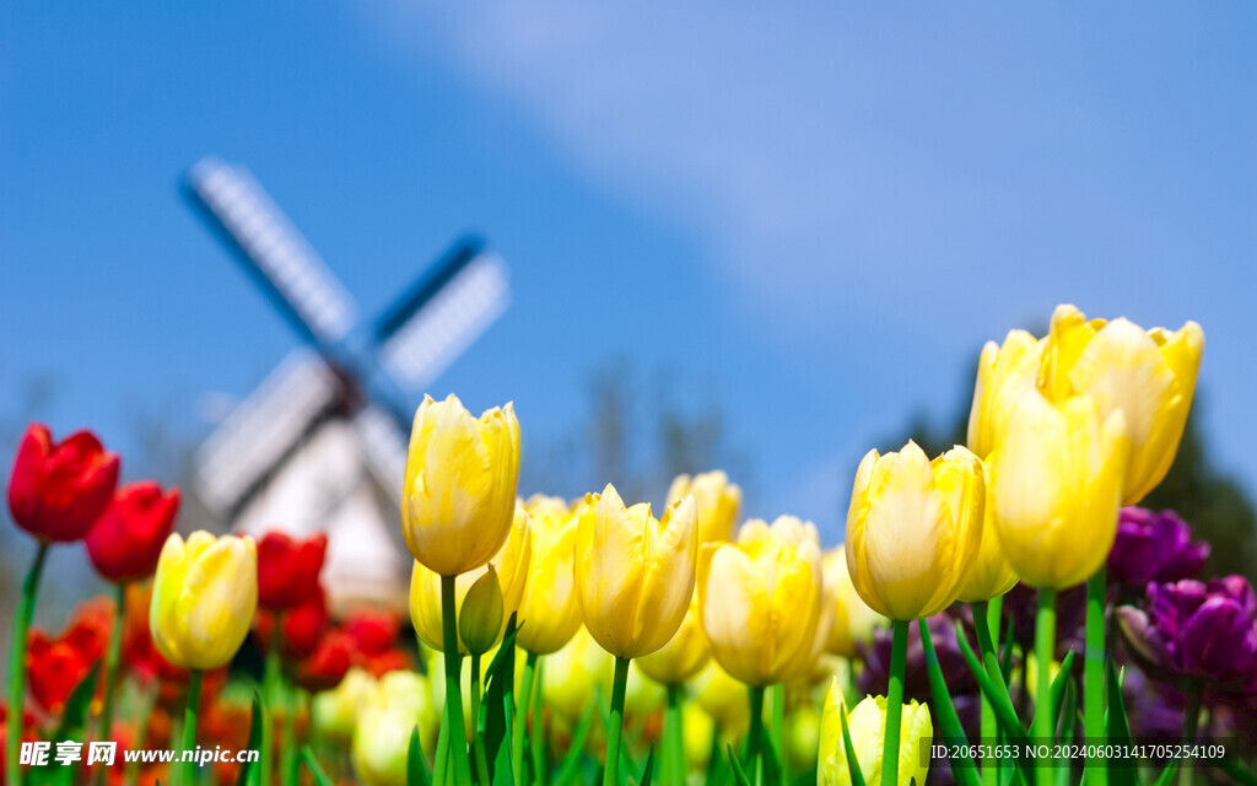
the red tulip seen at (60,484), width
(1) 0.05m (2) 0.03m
1
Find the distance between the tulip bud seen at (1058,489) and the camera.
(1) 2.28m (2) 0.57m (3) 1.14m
2
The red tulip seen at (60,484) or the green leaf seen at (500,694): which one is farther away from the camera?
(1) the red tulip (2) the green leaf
1
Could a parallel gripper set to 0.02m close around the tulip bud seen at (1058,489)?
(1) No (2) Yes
1
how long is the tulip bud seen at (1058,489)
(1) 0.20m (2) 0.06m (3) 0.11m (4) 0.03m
2
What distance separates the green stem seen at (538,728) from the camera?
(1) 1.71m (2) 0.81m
2
